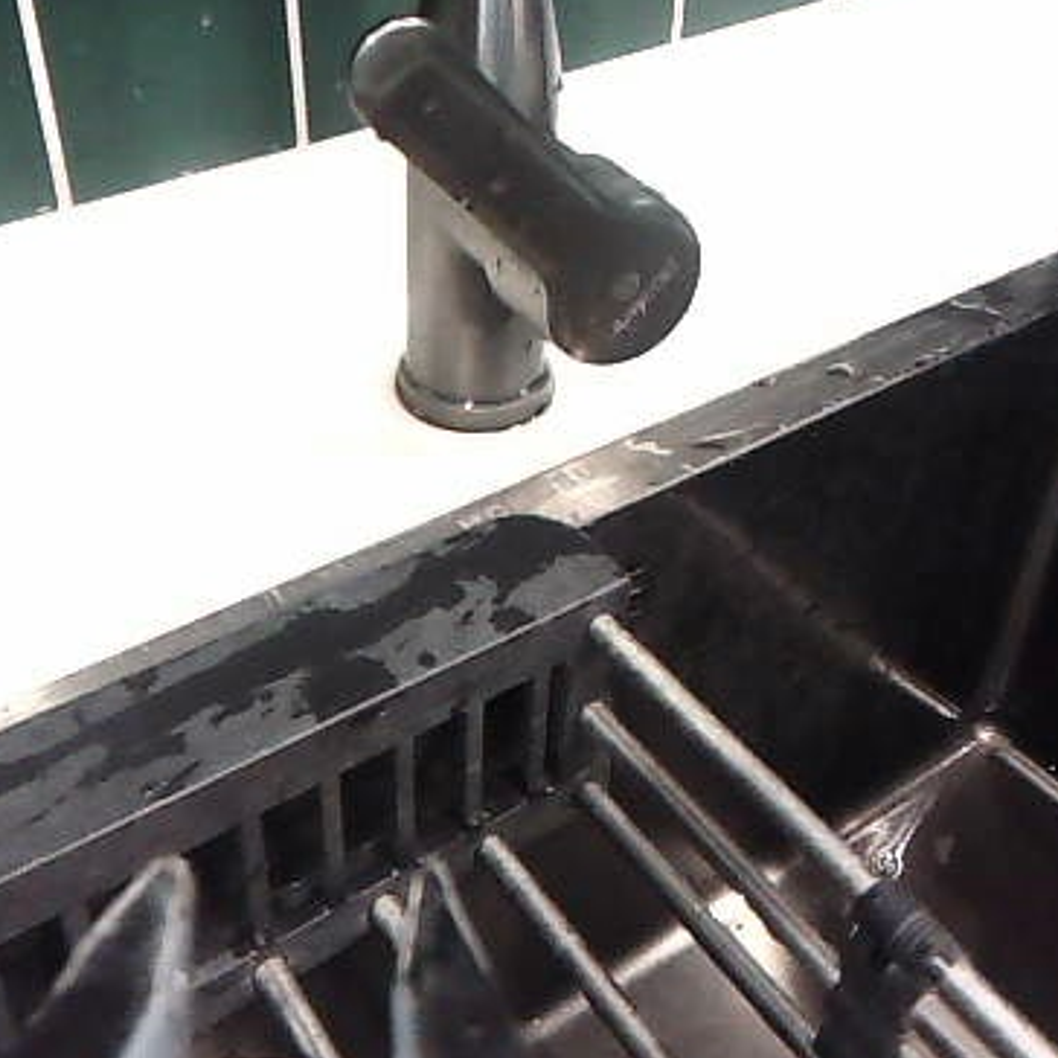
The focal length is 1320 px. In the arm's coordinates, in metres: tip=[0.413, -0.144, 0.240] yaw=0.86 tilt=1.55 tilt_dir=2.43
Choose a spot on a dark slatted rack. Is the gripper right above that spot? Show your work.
Dark slatted rack: at (350, 707)
Spot straight below the gripper: below the image
Error right in the image ~ -0.019 m
Error up in the image ~ 0.152 m
Image right, in the arm's axes = (cos(yaw), sin(yaw)) = (cos(0.86), sin(0.86)) = (0.652, 0.758)
Image up, in the arm's axes = (-sin(yaw), cos(yaw)) = (-0.758, 0.652)
Move = error right * image right + error up * image up = -0.019 * (0.652, 0.758) + 0.152 * (-0.758, 0.652) = (-0.128, 0.085) m
Target = tip + move = (0.413, -0.144) + (-0.128, 0.085) = (0.285, -0.059) m
Length of the move = sqrt((-0.128)**2 + 0.085**2) = 0.154 m
Lined up (within 0.02 m)? 0.154 >= 0.02, so no
